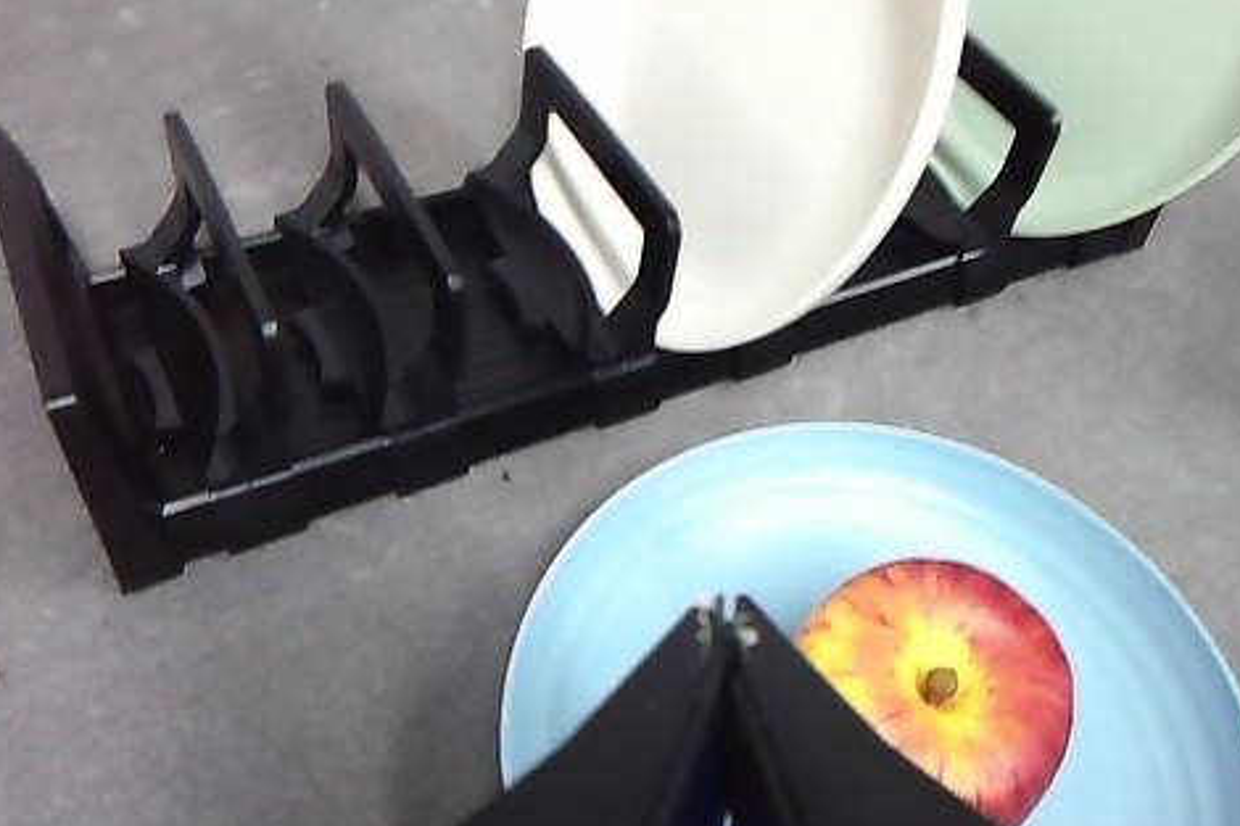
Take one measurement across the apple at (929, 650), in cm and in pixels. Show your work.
Real size ≈ 6.2 cm
Edges: (844, 586), (1064, 751)
Size in the image = √((1064 - 844)² + (751 - 586)²) = 275 px
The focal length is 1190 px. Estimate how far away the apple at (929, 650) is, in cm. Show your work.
Depth = focal length × real size / size in the image = 1190 × 6.2 / 275 = 26.8 cm
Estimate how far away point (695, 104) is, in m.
0.41
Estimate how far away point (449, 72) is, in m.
0.53
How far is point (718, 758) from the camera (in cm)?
11.3
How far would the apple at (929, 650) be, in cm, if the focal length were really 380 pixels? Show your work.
Depth = focal length × real size / size in the image = 380 × 6.2 / 275 = 8.6 cm
